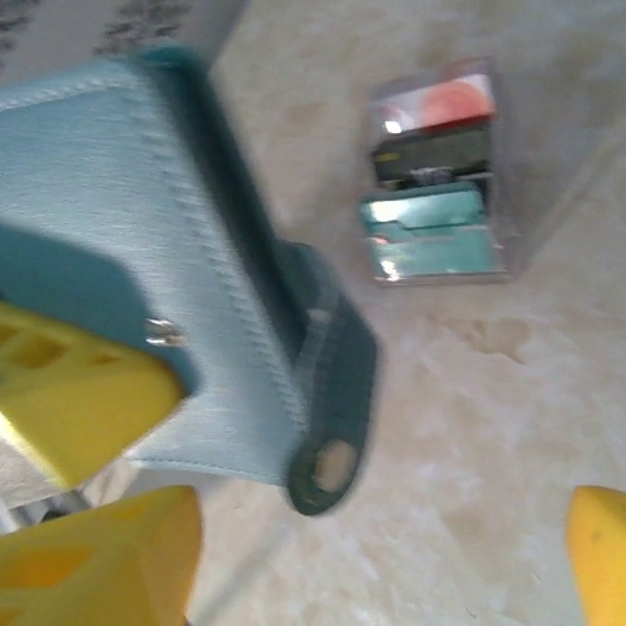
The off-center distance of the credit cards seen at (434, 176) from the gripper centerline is 3.6 cm right.
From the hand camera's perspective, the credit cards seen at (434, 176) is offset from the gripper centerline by 0.9 cm up.
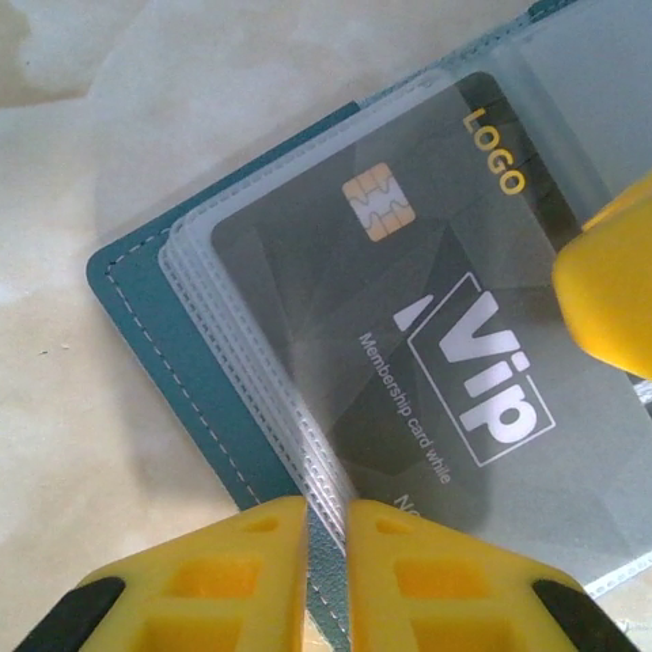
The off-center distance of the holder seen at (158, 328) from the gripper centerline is 2.9 cm left.
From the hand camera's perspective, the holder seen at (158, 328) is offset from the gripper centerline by 3.2 cm up.
